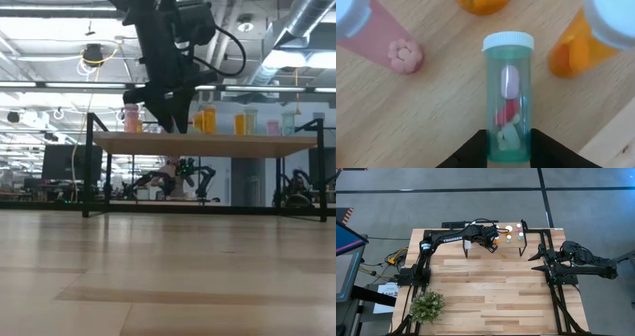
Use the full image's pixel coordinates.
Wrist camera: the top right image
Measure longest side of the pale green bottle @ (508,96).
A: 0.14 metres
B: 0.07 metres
B
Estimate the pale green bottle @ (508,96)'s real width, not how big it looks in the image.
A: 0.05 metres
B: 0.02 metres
B
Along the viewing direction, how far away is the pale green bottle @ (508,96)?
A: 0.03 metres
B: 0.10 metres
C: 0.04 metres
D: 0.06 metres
B
